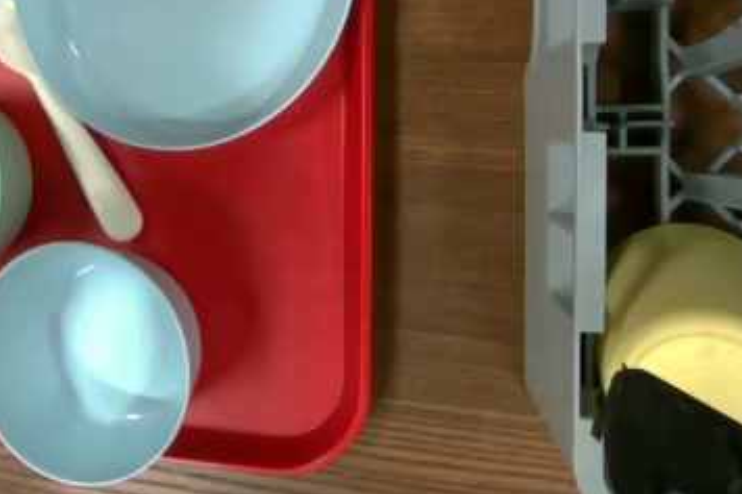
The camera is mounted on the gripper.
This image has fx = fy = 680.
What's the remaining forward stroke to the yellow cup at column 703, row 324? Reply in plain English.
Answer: Along where the gripper points, the separation between its tips and the yellow cup at column 703, row 324 is 0.093 m.
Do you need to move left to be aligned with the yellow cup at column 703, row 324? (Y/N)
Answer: N
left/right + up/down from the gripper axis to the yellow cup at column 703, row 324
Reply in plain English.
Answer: In the gripper's own frame, pointing the fingers straight at the yellow cup at column 703, row 324 calls for a shift of 0.126 m to the right and 0.061 m down.
